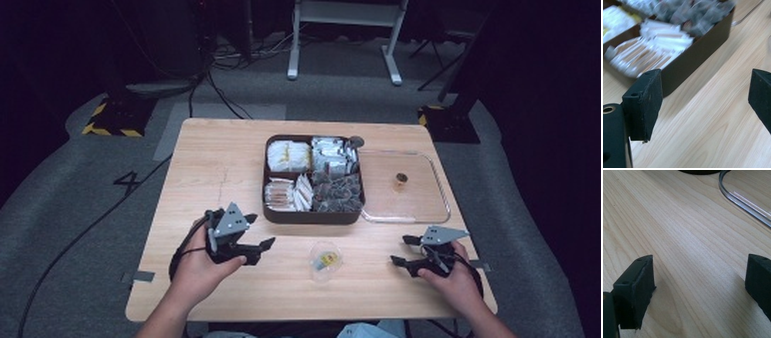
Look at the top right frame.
how far between the spot at pixel column 669, row 124 and the spot at pixel column 701, row 8
a: 4.8 centimetres
b: 10.1 centimetres
c: 21.4 centimetres
c
Distance, the spot at pixel column 644, row 111 to the spot at pixel column 664, row 52?
a: 47.0 centimetres
b: 28.6 centimetres
c: 17.3 centimetres
d: 10.5 centimetres
c
Measure the straight-line distance from the spot at pixel column 690, row 118 to the spot at pixel column 679, row 24.
a: 22.9 centimetres
b: 15.8 centimetres
c: 10.9 centimetres
b
Please report the distance between the lens and the spot at pixel column 679, row 24.
a: 7.0 centimetres
b: 26.1 centimetres
c: 13.5 centimetres
d: 3.6 centimetres
b
depth from camera for the spot at pixel column 651, row 41
a: 25.3 centimetres
b: 44.5 centimetres
a
The spot at pixel column 690, row 118 farther than the spot at pixel column 644, row 111 by?
a: 14.7 centimetres
b: 7.0 centimetres
a
How far is the spot at pixel column 701, row 8 from me, looking through this camera?
a: 13.6 centimetres
b: 28.0 centimetres
c: 57.6 centimetres
b
Find the depth of the spot at pixel column 669, row 124.
a: 48.3 centimetres
b: 10.1 centimetres
c: 22.1 centimetres
c
